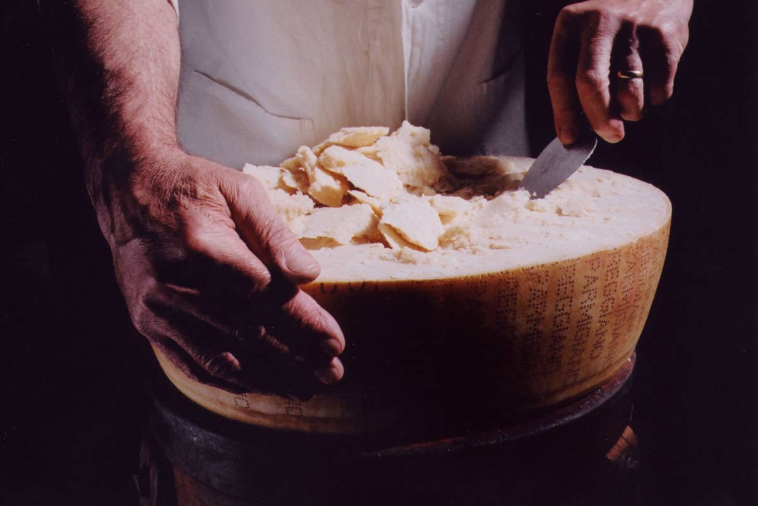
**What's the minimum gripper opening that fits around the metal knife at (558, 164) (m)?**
0.03

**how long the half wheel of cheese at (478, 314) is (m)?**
0.37

